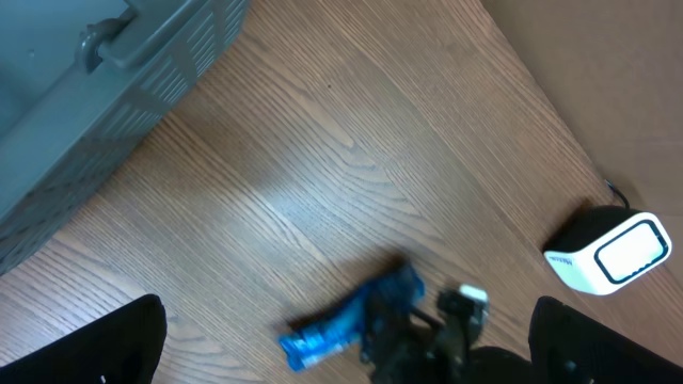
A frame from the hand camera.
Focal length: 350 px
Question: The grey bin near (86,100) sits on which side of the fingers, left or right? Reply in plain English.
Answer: I'm going with left.

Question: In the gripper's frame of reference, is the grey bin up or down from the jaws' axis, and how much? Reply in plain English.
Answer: Go 4.0 centimetres up.

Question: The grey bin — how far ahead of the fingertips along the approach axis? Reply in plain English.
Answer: 9.3 centimetres along the approach axis.

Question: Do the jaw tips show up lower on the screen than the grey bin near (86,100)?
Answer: Yes.

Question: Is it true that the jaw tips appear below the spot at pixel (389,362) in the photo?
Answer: No.

